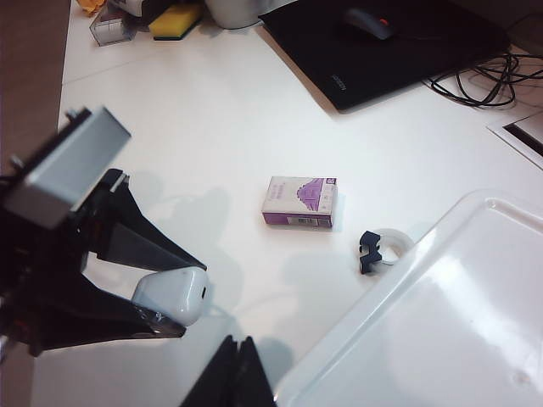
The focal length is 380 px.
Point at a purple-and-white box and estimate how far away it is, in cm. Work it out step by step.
Pixel: (300, 201)
Opposite edges: (265, 199), (335, 203)
Size in the image = sqrt((335 - 265)^2 + (203 - 199)^2) = 70 px
Actual size ≈ 7.4 cm
Distance from the camera = focal length * actual size / size in the image = 380 * 7.4 / 70 = 40.2 cm
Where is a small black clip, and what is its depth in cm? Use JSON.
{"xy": [370, 239], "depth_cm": 37.2}
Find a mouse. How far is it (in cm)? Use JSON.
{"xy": [379, 27], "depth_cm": 59.2}
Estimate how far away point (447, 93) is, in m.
0.524
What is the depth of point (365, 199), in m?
0.428
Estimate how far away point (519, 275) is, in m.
0.177
